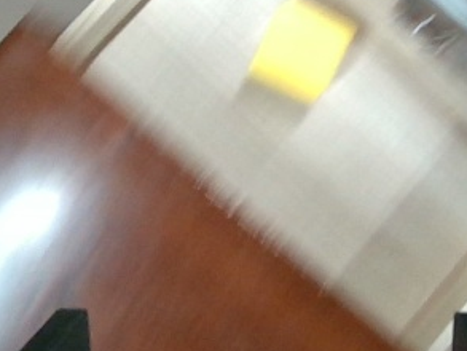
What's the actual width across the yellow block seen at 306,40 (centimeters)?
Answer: about 5.4 centimeters
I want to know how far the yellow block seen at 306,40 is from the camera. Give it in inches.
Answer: about 16.2 inches
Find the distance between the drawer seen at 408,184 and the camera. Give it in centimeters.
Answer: about 46.8 centimeters
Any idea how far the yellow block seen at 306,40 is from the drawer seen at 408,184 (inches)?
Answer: about 5.5 inches
